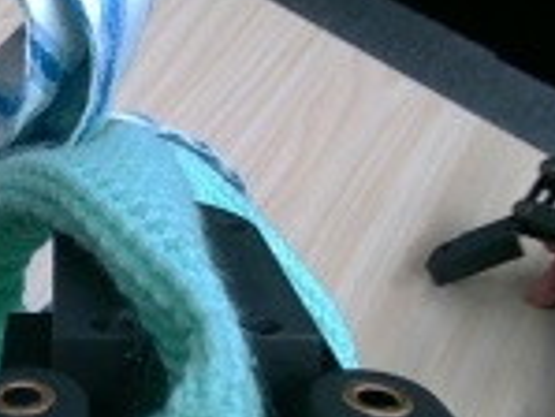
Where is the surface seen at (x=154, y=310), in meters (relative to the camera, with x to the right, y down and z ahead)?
(-0.013, 0.011, 0.084)

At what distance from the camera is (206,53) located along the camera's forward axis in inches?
17.86

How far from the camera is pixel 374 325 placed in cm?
37.7

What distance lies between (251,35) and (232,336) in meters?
0.413

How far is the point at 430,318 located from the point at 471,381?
3.2 cm

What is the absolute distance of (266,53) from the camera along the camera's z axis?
1.543ft

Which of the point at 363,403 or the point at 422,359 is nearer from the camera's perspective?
the point at 363,403

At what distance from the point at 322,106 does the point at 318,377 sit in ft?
1.252

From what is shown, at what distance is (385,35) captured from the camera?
4.981 feet

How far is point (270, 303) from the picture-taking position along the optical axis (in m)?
0.090

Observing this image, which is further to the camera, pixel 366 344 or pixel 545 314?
pixel 545 314

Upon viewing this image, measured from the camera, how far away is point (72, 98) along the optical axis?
11.1 cm

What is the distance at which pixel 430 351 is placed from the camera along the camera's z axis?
0.379 metres

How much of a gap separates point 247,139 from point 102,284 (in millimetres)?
335

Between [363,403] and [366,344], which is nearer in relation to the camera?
[363,403]

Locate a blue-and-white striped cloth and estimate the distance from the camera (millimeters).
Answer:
(42, 13), 101 millimeters

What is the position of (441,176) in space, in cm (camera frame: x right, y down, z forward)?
(8.1, -1.6, 45.4)

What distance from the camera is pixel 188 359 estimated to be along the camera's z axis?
3.15 inches
